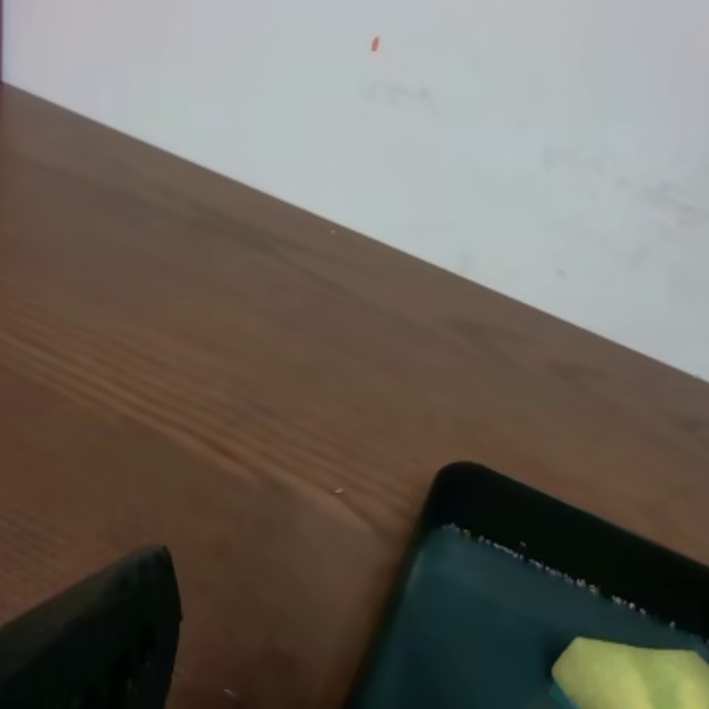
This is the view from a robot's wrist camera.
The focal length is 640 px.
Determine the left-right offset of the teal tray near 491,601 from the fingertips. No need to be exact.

right by 22 millimetres

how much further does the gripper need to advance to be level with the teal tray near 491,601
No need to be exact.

roughly 151 millimetres

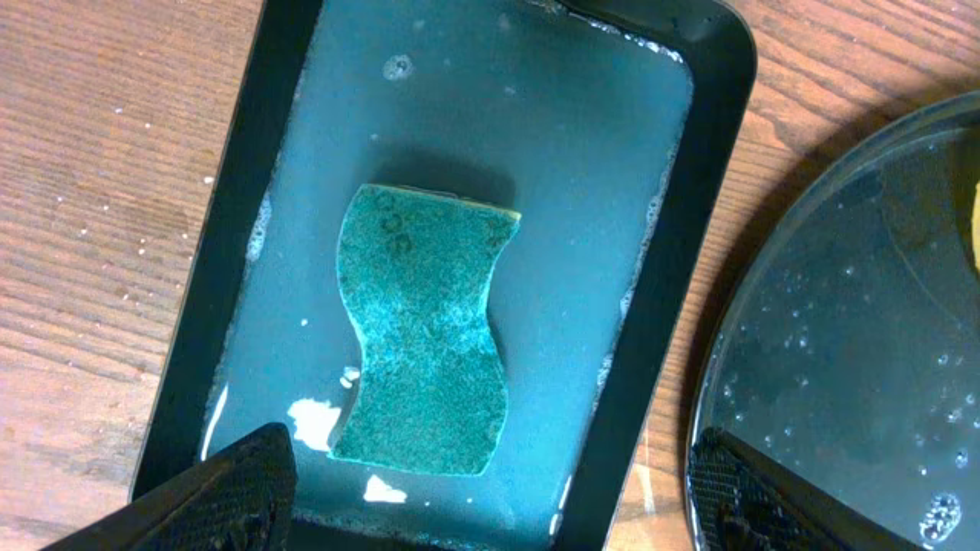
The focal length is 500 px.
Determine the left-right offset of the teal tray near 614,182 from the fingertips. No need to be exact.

right by 58 millimetres

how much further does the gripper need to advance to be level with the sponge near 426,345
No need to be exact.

roughly 98 millimetres

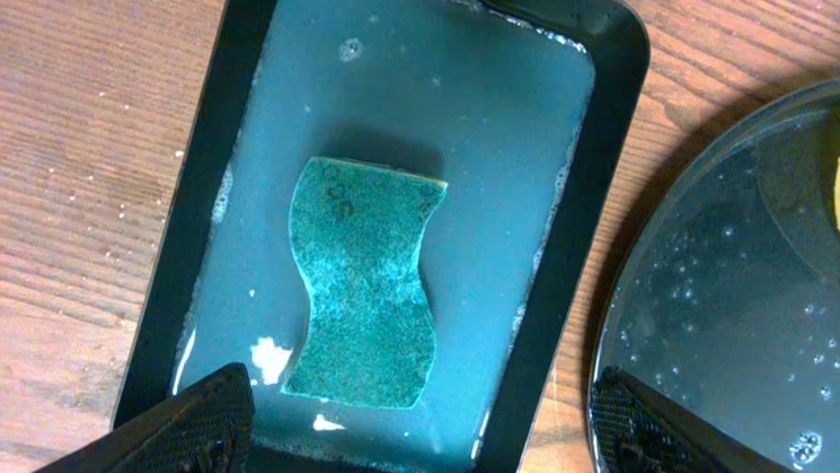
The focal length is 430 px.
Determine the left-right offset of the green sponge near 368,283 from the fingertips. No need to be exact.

left by 25 millimetres

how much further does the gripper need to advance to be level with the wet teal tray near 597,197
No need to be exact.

roughly 137 millimetres

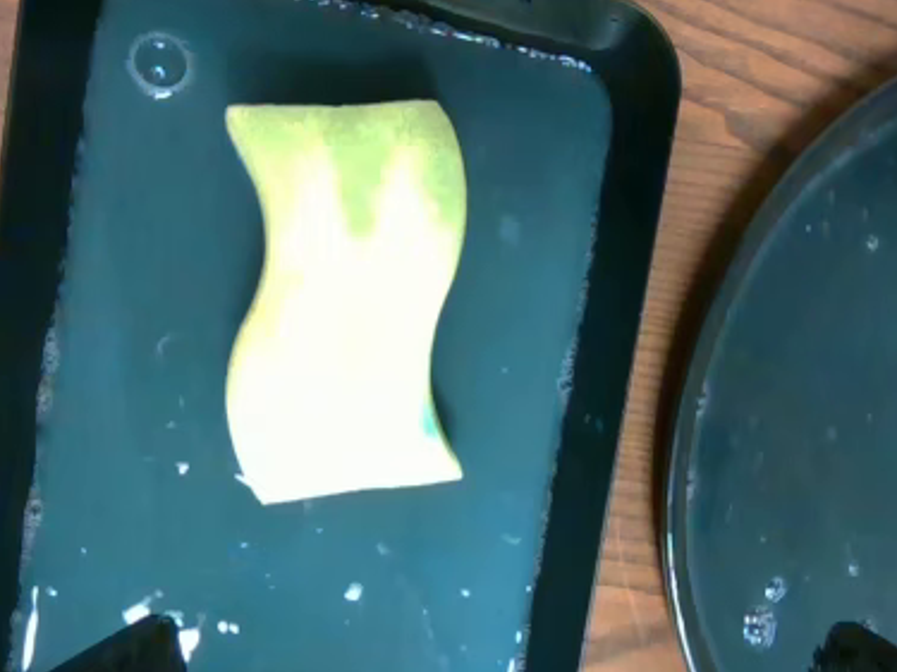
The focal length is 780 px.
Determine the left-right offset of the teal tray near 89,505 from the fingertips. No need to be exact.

left by 131 millimetres

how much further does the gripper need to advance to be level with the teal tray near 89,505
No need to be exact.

roughly 134 millimetres

